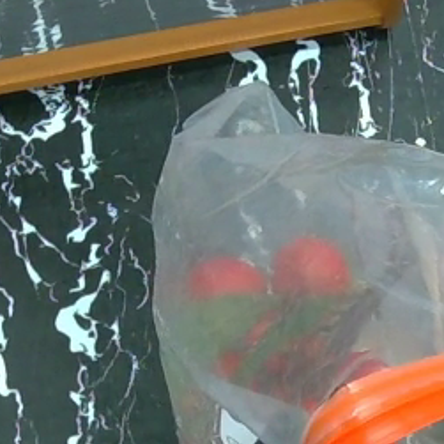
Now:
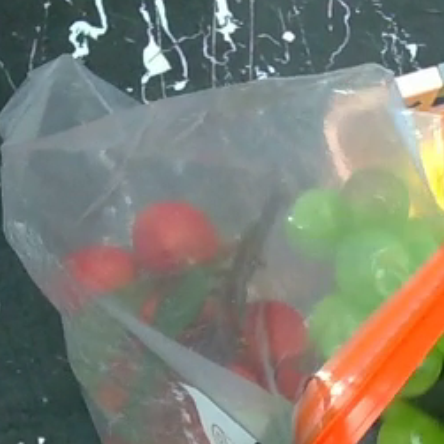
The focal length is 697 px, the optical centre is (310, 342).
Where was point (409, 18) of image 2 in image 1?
out of view
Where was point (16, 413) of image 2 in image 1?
[152, 441]
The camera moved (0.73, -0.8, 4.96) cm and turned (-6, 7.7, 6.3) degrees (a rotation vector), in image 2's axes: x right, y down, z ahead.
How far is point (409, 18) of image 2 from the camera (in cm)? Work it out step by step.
Same point in image 1: out of view, so can't triangulate
Depth by eye ~ 42.3 cm
